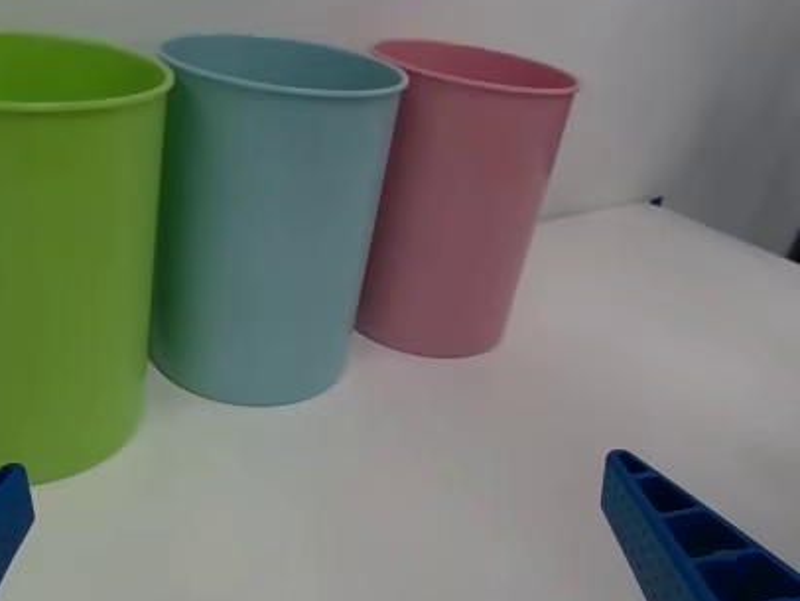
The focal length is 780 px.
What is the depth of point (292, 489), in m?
0.462
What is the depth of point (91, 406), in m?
0.435
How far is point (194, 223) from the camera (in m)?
0.480
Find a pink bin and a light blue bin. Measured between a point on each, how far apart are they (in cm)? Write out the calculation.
Pink bin: pixel (469, 168), depth ≈ 55.7 cm
Light blue bin: pixel (268, 190), depth ≈ 46.0 cm
Difference across the image ≈ 14.0 cm
Depth difference = 55.7 − 46.0 = 9.7 cm
Total distance = √(difference across the image² + depth difference²) = √(14.0² + 9.7²) = 17.0 cm
